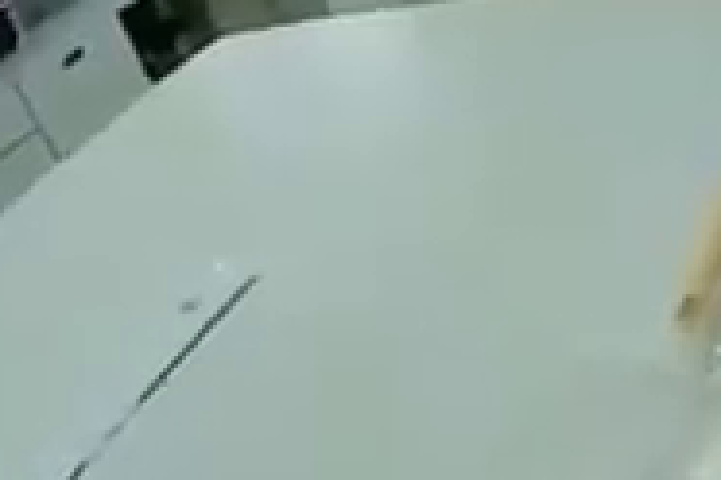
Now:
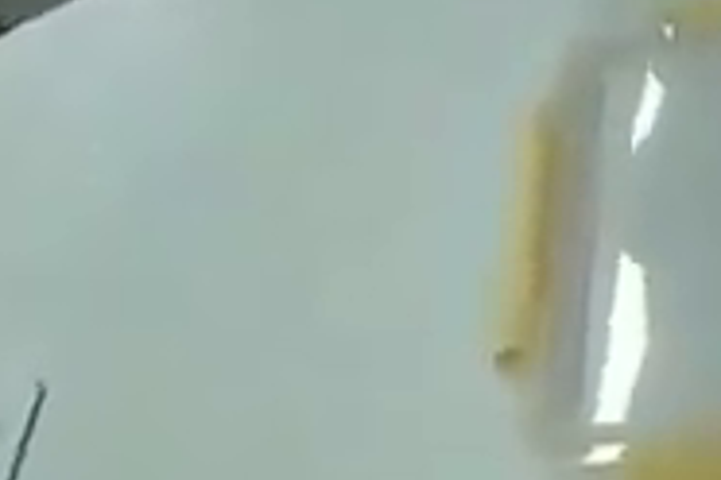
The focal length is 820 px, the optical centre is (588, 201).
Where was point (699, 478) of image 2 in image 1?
out of view
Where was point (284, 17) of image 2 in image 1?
[538, 63]
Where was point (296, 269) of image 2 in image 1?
[514, 231]
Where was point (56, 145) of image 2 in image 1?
[301, 117]
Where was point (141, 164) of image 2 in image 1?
[385, 142]
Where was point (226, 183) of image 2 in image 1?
[464, 167]
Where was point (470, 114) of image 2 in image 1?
[686, 152]
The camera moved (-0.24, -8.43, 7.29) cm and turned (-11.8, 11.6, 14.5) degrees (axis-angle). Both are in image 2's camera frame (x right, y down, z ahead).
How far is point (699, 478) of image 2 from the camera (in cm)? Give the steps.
Match in image 1: out of view, so can't triangulate
Depth by eye ≈ 23.9 cm
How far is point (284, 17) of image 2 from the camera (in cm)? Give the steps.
Match in image 1: (538, 63)
Lens distortion: too large to triangulate
Depth by eye ≈ 51.6 cm
